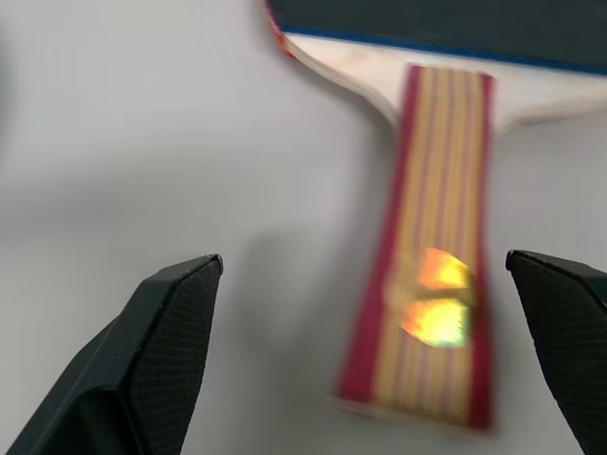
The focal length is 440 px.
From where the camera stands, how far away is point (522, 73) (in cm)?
14.4

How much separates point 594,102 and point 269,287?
0.12 m

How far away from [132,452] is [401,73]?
0.13 m

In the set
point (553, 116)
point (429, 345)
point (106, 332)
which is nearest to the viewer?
point (106, 332)

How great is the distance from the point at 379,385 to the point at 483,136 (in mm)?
75

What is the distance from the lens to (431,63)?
0.480 ft

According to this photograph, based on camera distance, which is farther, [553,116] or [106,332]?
[553,116]

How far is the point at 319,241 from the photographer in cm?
12.7

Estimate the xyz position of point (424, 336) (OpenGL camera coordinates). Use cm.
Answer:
(2.7, -2.4, -9.8)

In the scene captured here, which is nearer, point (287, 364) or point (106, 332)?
point (106, 332)

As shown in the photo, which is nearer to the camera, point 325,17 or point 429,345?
point 429,345

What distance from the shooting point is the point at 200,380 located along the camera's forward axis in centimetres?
8.9

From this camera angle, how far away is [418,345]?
98mm

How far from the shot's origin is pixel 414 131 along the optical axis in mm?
125

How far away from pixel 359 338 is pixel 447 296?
2.3 centimetres

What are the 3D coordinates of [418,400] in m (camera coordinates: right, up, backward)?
(0.025, -0.037, -0.092)

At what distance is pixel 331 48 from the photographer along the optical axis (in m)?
0.15

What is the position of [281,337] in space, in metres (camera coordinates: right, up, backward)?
(-0.006, -0.028, -0.113)

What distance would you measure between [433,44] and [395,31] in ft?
0.05

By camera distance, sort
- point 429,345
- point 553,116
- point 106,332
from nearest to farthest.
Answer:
1. point 106,332
2. point 429,345
3. point 553,116

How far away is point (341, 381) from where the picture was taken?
0.308 feet

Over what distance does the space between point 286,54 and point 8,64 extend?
0.343 ft

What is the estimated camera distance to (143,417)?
64 millimetres
